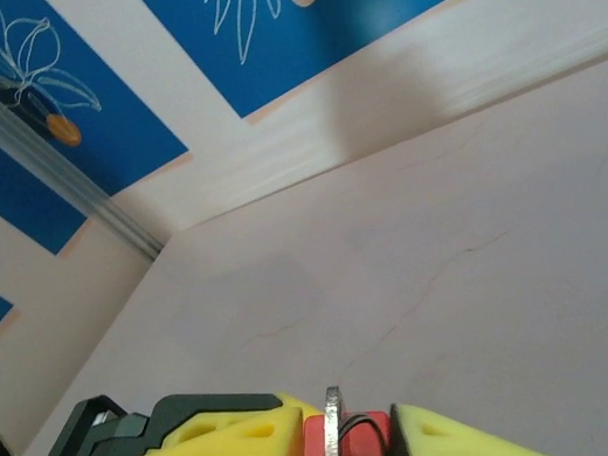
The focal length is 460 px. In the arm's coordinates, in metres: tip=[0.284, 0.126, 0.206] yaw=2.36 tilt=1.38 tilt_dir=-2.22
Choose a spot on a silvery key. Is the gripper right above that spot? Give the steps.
Silvery key: at (333, 454)
Spot straight below the gripper: (368, 447)
Offset right in the picture: about 0.000 m
Offset up in the picture: about -0.007 m
Picture right, in the arm's axes = (cos(yaw), sin(yaw)) = (cos(2.36), sin(2.36)) = (-0.710, 0.704)
Picture up, in the arm's axes = (-sin(yaw), cos(yaw)) = (-0.704, -0.710)
Move = offset right * picture right + offset up * picture up = 0.000 * (-0.710, 0.704) + (-0.007) * (-0.704, -0.710) = (0.005, 0.005) m
Goal = tip + move = (0.284, 0.126) + (0.005, 0.005) = (0.289, 0.131) m
Length of the move = sqrt(0.005^2 + 0.005^2) = 0.007 m
Lined up (within 0.02 m)? 0.007 < 0.02, so yes
